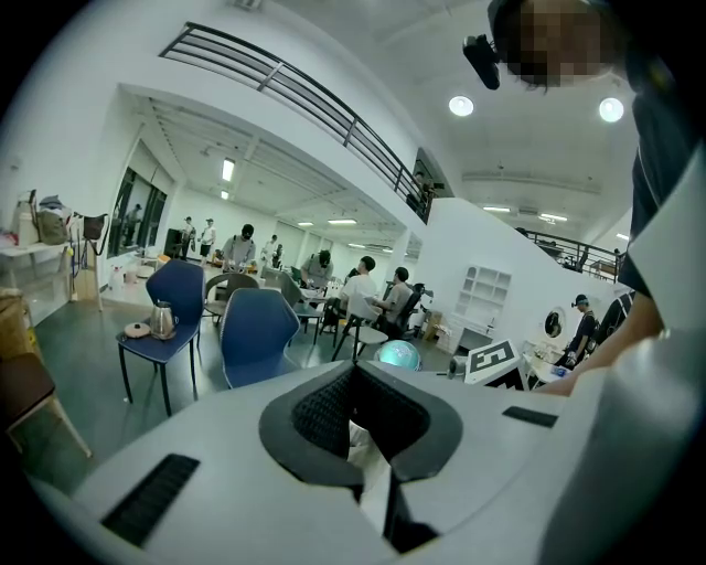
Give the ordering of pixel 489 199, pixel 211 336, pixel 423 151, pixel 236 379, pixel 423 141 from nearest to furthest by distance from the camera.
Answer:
1. pixel 236 379
2. pixel 211 336
3. pixel 423 141
4. pixel 423 151
5. pixel 489 199

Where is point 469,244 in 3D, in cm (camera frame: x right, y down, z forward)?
(285.1, -89.6, 359.8)

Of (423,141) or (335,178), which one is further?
(423,141)

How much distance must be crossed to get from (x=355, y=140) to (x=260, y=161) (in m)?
1.93

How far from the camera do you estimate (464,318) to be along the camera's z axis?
334.0cm

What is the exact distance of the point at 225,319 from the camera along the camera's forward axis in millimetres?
629

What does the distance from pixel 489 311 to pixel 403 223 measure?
2.86 metres

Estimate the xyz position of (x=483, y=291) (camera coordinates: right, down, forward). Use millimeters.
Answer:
(2937, 258, 3218)

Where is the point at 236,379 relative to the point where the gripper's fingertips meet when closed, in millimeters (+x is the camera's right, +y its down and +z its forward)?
(-585, 432, 538)

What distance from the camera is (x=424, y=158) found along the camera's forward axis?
15.186 feet

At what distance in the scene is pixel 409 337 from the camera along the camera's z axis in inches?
130.70

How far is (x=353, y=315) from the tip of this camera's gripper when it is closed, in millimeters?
1664

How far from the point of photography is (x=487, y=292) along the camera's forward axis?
10.399 ft

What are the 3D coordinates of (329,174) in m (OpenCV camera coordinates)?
(-0.423, -1.801, 2.541)

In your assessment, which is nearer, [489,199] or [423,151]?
[423,151]

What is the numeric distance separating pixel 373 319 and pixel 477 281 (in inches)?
113.20

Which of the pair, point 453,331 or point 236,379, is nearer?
point 236,379

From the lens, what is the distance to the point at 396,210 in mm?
3574

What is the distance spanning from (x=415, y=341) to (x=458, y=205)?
146.96 inches

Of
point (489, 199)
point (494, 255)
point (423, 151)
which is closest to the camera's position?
point (494, 255)

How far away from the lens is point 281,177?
3.19m

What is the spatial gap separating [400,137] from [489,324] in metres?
5.03

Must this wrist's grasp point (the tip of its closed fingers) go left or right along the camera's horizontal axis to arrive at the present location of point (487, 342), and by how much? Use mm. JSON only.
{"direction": "right", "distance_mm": 2938}

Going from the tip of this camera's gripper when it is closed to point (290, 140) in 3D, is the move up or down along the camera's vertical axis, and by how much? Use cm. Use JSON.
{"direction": "up", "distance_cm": 195.1}

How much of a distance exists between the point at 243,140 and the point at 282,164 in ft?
2.92

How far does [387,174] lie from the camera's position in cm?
335.1

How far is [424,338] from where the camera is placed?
3555 millimetres
